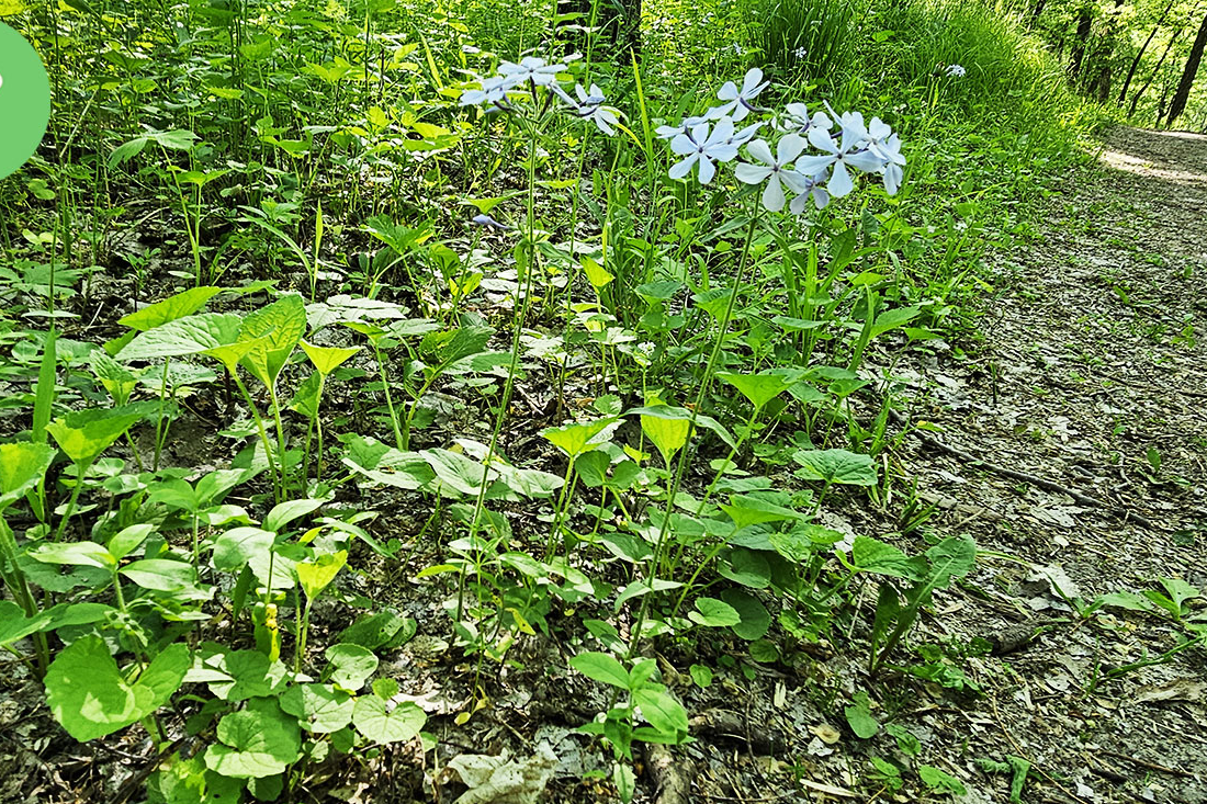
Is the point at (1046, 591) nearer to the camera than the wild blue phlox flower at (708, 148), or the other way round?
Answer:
the wild blue phlox flower at (708, 148)
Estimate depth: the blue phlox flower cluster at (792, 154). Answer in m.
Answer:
0.285 metres
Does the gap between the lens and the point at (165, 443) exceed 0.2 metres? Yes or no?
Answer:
yes
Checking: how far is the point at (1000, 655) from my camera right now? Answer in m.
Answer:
0.341 metres
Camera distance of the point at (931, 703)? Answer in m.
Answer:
0.315 metres
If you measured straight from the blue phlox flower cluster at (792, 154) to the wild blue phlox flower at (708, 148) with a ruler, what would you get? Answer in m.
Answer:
0.029 metres
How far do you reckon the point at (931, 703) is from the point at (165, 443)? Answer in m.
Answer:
0.299 metres
